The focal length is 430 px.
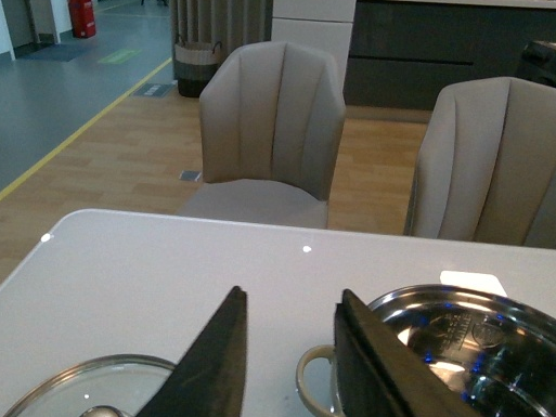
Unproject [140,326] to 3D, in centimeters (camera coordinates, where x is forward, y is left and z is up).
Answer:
(55.2, 18.0, -15.4)

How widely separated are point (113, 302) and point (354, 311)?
0.565 meters

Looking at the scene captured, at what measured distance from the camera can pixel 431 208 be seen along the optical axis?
108.8 cm

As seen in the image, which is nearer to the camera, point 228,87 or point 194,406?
point 194,406

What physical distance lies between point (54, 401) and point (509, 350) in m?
0.459

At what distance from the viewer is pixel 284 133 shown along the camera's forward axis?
1.357 metres

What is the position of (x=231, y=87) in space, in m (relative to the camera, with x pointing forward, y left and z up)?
(1.285, 0.140, 0.362)

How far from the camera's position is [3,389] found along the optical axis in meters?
0.457

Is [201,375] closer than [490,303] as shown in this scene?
Yes

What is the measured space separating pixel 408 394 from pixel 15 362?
0.557 metres

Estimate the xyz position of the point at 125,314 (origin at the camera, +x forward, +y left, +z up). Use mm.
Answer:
(568, 206, -143)

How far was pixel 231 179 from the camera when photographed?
4.802ft

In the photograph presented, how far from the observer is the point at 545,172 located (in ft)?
3.319

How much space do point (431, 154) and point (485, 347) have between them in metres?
0.686

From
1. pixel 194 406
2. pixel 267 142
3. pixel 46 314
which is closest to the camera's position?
pixel 194 406

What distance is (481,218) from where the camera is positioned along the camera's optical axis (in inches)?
44.41

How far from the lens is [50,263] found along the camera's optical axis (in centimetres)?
64.8

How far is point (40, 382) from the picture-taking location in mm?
467

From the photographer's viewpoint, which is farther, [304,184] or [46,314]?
[304,184]

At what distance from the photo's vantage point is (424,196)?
1.072 meters

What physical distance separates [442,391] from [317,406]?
28.1cm

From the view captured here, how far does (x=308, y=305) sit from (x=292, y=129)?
2.723 feet

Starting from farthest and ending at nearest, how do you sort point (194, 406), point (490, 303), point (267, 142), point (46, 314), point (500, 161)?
1. point (267, 142)
2. point (500, 161)
3. point (46, 314)
4. point (490, 303)
5. point (194, 406)
